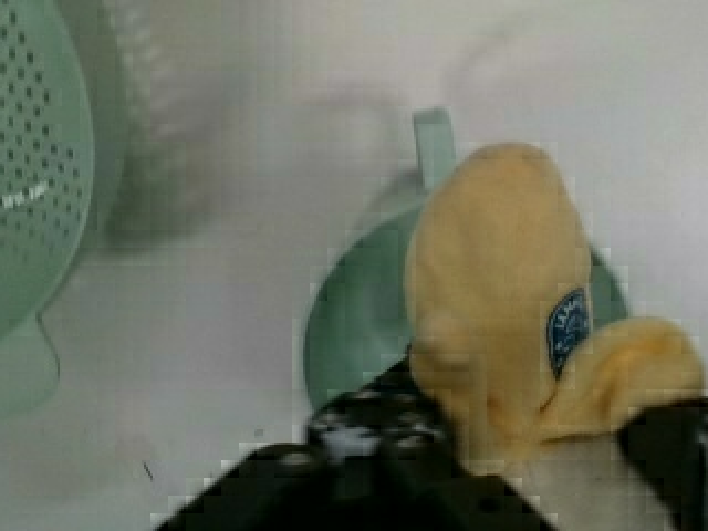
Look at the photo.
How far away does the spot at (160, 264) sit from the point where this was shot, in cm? Around 31.5 cm.
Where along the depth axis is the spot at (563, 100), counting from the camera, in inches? 11.9 in, roughly.
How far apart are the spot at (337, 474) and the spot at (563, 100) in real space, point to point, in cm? That's roughly 24.1 cm.
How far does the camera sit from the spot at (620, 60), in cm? It's roughly 29.8 cm from the lens.
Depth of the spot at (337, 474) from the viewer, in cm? About 10.9 cm from the camera.
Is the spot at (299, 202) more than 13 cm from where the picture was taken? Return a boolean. true
